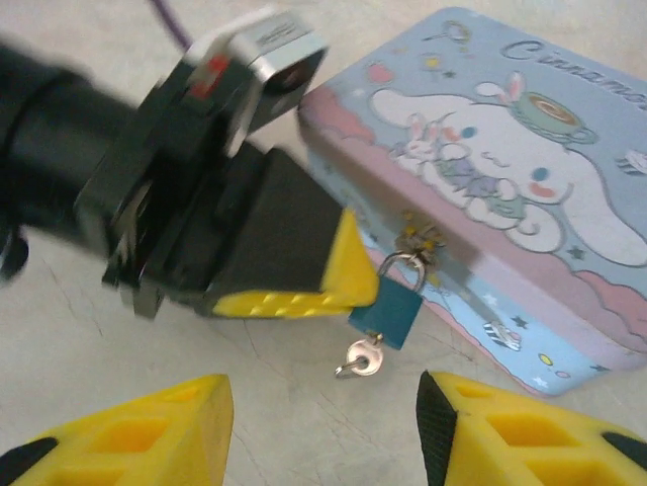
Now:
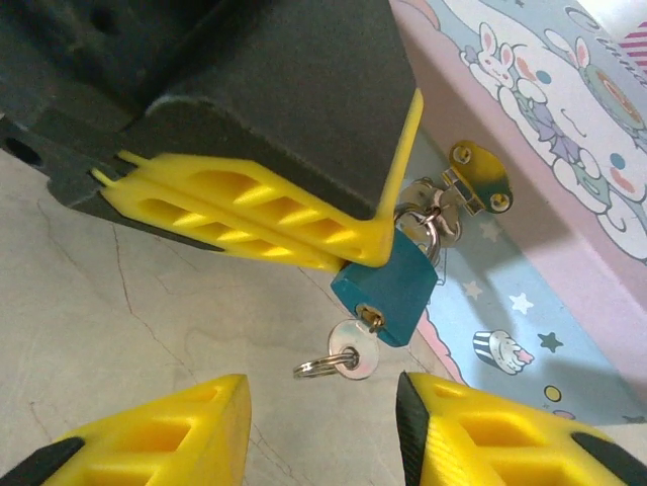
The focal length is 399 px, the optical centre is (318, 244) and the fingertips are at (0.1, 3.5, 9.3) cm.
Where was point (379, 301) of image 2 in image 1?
[378, 325]
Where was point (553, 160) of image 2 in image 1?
[466, 202]
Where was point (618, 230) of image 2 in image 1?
[527, 235]
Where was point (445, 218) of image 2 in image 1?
[425, 253]
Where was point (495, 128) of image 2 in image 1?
[417, 198]
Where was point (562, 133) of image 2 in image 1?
[480, 174]
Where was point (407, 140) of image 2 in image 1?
[341, 243]
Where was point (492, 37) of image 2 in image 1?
[420, 123]
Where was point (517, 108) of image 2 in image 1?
[436, 174]
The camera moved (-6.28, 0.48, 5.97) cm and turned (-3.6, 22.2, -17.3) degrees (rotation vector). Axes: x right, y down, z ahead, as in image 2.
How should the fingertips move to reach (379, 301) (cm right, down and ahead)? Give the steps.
In image 1: (378, 325)
Lens distortion: small
With the camera's turn undone = (378, 325) rotated by (3.6, -22.2, 17.3) degrees = (200, 292)
Disparity in x = 200 − 379 = -179 px
Pixels from centre = 200 − 318 = -118 px
Depth = (focal length × move right − pixels from centre × move ahead) / disparity = (399 × (-6.28) − (-118) × 5.97) / (-179) = (-2505.72 − (-704.46)) / (-179) = -1801.26 / (-179) = 10.1 cm
Right of the camera = (x − centre x) × depth / focal length = (379 − 318) × 10.1 / 399 = 1.5 cm
Down from the camera = (y − centre y) × depth / focal length = (301 − 244) × 10.1 / 399 = 1.4 cm
Offset = (right, down, depth) − fingertips = (1.5, 1.4, 10.1) − (0.1, 3.5, 9.3) = (1.4, -2.1, 0.8) cm
Is that point where the fingertips would close? no
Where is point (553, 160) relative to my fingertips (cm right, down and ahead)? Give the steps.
In image 1: (466, 202)
Lens distortion: small
With the camera's turn undone = (466, 202) rotated by (3.6, -22.2, 17.3) degrees = (317, 201)
Disparity in x = 317 − 553 = -236 px
Pixels from centre = 317 − 318 = -1 px
Depth = (focal length × move right − pixels from centre × move ahead) / disparity = (399 × (-6.28) − (-1) × 5.97) / (-236) = (-2505.72 − (-5.97)) / (-236) = -2499.75 / (-236) = 10.6 cm
Right of the camera = (x − centre x) × depth / focal length = (553 − 318) × 10.6 / 399 = 6.2 cm
Down from the camera = (y − centre y) × depth / focal length = (160 − 244) × 10.6 / 399 = -2.2 cm
Offset = (right, down, depth) − fingertips = (6.2, -2.2, 10.6) − (0.1, 3.5, 9.3) = (6.1, -5.7, 1.3) cm
Is that point where the fingertips would close? no
